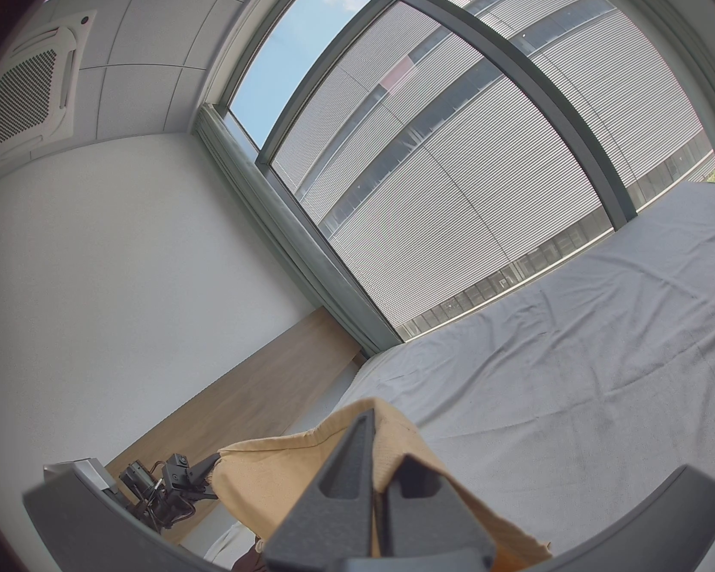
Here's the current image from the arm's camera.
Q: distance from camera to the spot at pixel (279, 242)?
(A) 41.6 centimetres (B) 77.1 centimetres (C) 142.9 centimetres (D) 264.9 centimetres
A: C
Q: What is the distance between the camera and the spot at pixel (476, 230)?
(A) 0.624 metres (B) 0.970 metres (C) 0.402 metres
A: B
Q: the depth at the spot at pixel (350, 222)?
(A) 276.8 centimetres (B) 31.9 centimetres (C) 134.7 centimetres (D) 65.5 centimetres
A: C
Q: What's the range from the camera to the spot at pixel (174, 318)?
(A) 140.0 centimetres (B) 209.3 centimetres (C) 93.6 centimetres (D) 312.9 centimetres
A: C
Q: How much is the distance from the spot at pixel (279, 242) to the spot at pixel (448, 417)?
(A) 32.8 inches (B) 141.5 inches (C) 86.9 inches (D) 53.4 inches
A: D
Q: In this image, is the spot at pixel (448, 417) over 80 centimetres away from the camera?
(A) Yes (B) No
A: B
